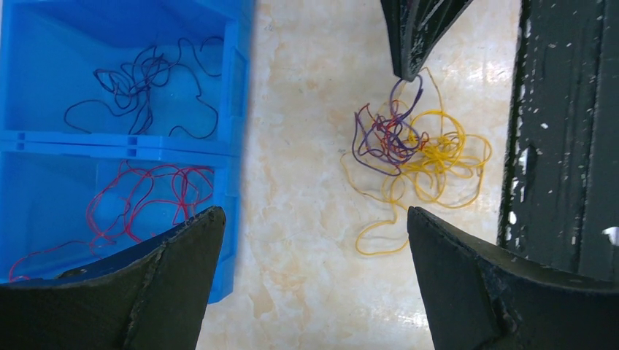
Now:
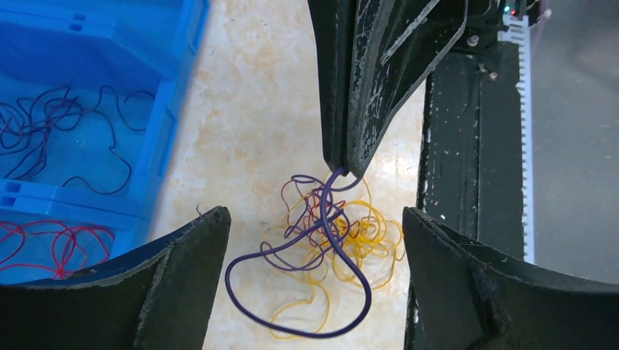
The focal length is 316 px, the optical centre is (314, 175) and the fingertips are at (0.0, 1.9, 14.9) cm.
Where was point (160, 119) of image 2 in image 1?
[231, 62]
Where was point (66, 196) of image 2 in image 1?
[171, 144]
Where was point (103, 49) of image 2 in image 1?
[172, 3]
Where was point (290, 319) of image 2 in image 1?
[375, 237]
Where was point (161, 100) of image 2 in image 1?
[230, 43]
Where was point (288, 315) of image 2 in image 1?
[373, 234]
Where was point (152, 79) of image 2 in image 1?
[219, 23]
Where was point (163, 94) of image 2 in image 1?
[230, 36]
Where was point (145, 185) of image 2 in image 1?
[230, 126]
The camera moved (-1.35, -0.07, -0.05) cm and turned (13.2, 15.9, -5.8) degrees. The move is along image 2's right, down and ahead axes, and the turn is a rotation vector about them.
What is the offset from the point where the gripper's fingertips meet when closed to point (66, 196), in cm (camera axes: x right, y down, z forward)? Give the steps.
Match in image 1: (171, 144)
Lens distortion: small
With the camera's turn undone = (171, 144) rotated by (-13.2, -15.9, 5.8) degrees = (48, 196)
Disparity in x = 48 - 66 = -18 px
Pixels from centre = 48 - 314 = -266 px
Depth = (focal length * move right - pixels from centre * move ahead) / disparity = (316 * (-1.35) - (-266) * (-0.05)) / (-18) = (-426.6 - 13.3) / (-18) = -439.9 / (-18) = 24.4 cm
Right of the camera ~ -19.4 cm
Down from the camera ~ 1.7 cm
Offset = (right, down, depth) - fingertips = (-19.4, 1.7, 24.4) - (0.0, 1.9, 14.9) = (-19.4, -0.2, 9.5) cm
Between the fingers? no
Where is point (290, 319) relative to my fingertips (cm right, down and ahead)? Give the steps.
Match in image 1: (375, 237)
Lens distortion: small
With the camera's turn undone = (375, 237) rotated by (-13.2, -15.9, 5.8) degrees = (277, 319)
Disparity in x = 277 - 290 = -13 px
Pixels from centre = 277 - 314 = -37 px
Depth = (focal length * move right - pixels from centre * move ahead) / disparity = (316 * (-1.35) - (-37) * (-0.05)) / (-13) = (-426.6 - 1.85) / (-13) = -428.45 / (-13) = 33.0 cm
Right of the camera = (x - centre x) * depth / focal length = (290 - 314) * 33.0 / 316 = -2.5 cm
Down from the camera = (y - centre y) * depth / focal length = (319 - 175) * 33.0 / 316 = 15.0 cm
Offset = (right, down, depth) - fingertips = (-2.5, 15.0, 33.0) - (0.0, 1.9, 14.9) = (-2.5, 13.1, 18.1) cm
Between the fingers? no
